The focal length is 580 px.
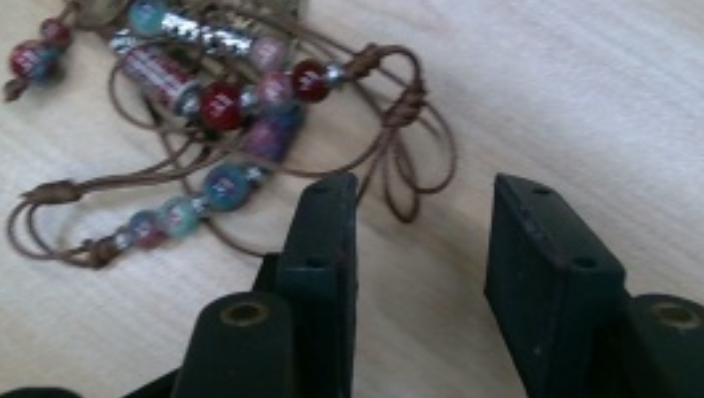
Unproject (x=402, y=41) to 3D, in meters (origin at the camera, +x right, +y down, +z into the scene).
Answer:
(0.011, -0.034, 0.124)

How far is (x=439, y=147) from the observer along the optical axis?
12.1cm

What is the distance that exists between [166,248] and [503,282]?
2.86 inches

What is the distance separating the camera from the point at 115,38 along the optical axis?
0.425 feet

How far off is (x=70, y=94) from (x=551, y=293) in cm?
11.2

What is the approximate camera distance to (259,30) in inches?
5.02

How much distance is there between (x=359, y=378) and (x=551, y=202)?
0.186 feet

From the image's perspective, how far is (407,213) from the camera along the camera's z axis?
0.396ft

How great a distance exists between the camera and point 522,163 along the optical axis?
0.390 ft

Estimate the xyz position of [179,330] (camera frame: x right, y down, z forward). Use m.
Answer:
(-0.036, 0.028, 0.124)

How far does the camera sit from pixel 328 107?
124 millimetres

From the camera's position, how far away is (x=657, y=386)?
5.9cm

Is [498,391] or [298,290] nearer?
[298,290]

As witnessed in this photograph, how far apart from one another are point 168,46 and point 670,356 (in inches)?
4.40

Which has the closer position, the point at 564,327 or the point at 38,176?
the point at 564,327

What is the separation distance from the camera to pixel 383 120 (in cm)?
12.3

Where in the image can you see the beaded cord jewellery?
[200, 104]
